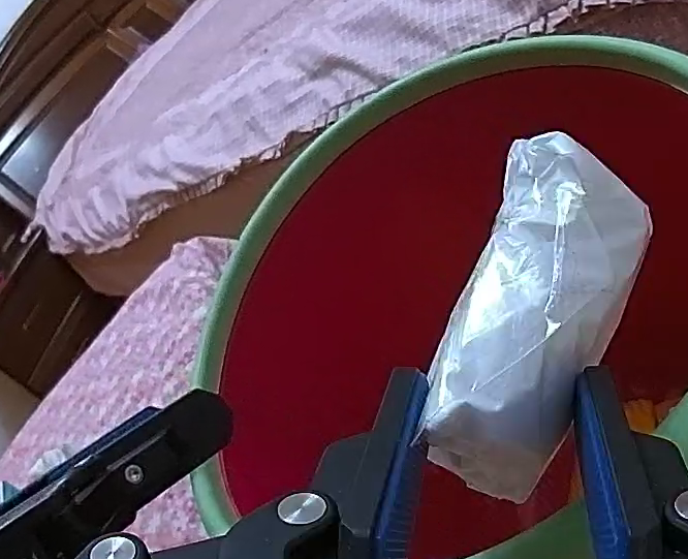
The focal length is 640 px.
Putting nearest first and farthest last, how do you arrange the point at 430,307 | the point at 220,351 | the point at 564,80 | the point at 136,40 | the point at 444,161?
the point at 564,80 < the point at 220,351 < the point at 444,161 < the point at 430,307 < the point at 136,40

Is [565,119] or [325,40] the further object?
[325,40]

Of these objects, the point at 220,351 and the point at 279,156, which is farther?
the point at 279,156

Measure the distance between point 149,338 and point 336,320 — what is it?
166mm

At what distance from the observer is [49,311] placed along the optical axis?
6.115ft

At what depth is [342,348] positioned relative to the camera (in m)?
0.32

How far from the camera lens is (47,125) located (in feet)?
6.90

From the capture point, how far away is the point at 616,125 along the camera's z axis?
0.25m

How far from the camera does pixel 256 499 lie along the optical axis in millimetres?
235

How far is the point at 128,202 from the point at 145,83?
0.75 metres

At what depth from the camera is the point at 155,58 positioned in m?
2.09

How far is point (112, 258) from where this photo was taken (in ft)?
5.33

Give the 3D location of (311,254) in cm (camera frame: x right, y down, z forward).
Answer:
(-1.6, -1.2, 31.6)

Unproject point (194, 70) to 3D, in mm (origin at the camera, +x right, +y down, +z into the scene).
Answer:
(-445, -571, 1722)

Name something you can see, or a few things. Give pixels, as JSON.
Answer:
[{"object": "crumpled clear plastic bag", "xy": [554, 300]}]

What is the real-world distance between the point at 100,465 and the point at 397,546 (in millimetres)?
100

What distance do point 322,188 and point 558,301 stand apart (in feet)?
0.70

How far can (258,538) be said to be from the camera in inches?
3.13
